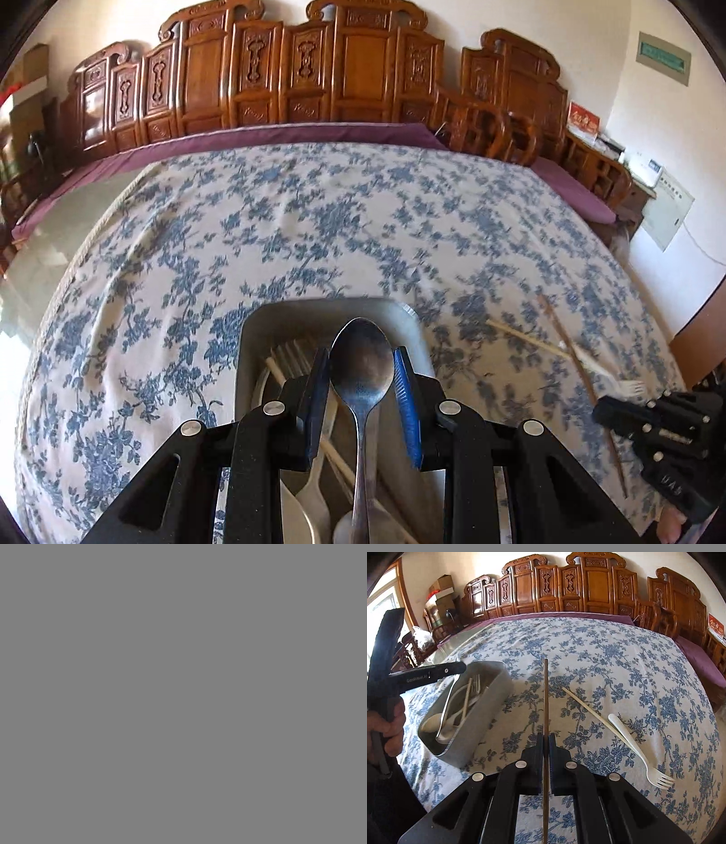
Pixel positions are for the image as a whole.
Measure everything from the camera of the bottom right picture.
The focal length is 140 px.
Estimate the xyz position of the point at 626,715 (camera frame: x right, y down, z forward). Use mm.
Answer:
(131, 19, 198)

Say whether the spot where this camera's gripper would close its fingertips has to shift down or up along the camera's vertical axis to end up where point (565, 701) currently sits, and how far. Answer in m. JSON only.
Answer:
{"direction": "up", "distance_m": 0.040}

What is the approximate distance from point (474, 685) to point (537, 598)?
1227 mm

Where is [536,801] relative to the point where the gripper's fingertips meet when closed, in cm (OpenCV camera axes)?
(-1.2, 8.5, 1.1)

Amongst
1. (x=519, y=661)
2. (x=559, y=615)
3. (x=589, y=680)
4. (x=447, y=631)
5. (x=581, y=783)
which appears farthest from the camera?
(x=447, y=631)

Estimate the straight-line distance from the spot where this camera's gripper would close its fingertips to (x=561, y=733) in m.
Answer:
0.073

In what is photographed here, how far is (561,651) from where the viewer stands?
34.3cm

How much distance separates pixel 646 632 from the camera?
406 mm

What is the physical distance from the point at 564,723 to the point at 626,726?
9.8cm

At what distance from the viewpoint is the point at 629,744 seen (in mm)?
165

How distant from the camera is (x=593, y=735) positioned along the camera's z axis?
18.8 cm

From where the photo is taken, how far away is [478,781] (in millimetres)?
60

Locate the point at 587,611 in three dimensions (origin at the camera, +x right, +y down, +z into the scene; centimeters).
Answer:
(36.5, -79.1, 95.6)

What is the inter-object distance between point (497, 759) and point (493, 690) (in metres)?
0.112

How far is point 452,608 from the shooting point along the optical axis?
3.884ft

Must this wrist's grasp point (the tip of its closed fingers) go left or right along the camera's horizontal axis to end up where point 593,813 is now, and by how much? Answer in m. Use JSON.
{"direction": "right", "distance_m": 0.019}

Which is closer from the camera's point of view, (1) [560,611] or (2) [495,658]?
(2) [495,658]

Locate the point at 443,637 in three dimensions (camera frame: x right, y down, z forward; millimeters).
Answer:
(-1312, -857, 1260)

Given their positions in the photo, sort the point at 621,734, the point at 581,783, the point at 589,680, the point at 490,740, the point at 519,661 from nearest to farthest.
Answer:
the point at 581,783
the point at 621,734
the point at 490,740
the point at 589,680
the point at 519,661

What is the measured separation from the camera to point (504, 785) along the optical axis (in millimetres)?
59

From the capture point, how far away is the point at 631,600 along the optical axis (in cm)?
72.7

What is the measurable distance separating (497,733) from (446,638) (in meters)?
1.739

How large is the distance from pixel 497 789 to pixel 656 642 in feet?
1.926

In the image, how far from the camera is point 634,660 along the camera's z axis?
0.286 meters

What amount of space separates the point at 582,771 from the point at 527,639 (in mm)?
444

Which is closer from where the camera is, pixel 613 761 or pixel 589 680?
pixel 613 761

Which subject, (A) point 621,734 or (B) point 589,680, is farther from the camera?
(B) point 589,680
